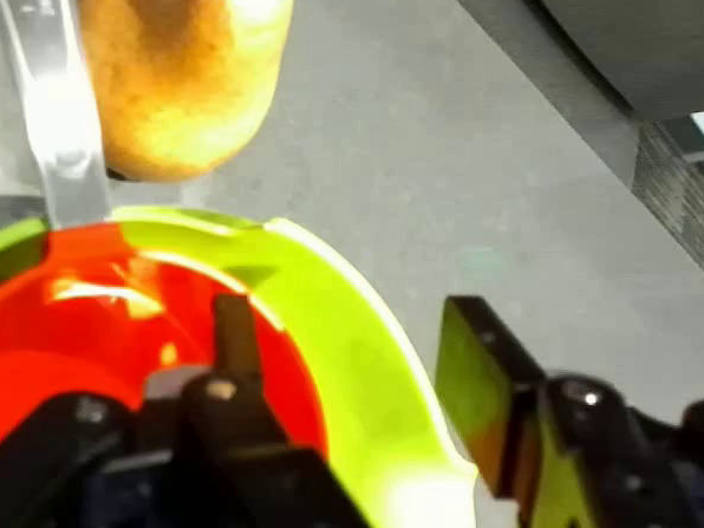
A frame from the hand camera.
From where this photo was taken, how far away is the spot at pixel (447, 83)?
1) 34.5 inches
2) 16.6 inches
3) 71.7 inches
2
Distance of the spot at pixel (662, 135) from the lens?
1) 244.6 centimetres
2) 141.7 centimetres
1
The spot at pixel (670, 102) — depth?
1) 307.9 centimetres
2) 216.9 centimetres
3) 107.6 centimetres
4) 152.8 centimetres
2
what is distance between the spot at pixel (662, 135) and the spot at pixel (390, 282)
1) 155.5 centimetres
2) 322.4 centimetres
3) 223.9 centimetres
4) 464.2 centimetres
3
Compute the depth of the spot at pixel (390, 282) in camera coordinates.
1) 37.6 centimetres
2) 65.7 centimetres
1
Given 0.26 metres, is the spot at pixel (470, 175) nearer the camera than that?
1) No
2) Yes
1
